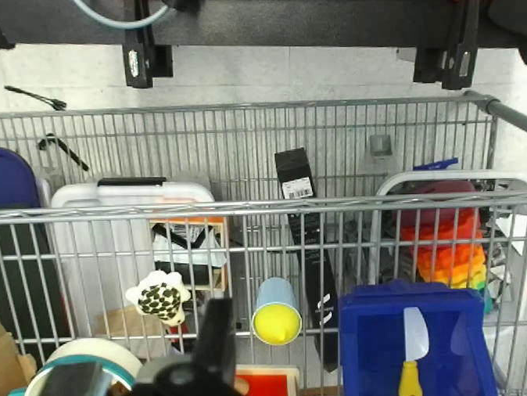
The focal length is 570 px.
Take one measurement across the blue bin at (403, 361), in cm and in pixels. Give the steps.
Actual size ≈ 13.8 cm
Endpoints: (343, 366), (489, 356)
Size in pixels = sqrt((489 - 343)^2 + (366 - 356)^2) = 146 px
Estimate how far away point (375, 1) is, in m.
0.470
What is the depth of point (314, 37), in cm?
48.6
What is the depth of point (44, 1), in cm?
47.2
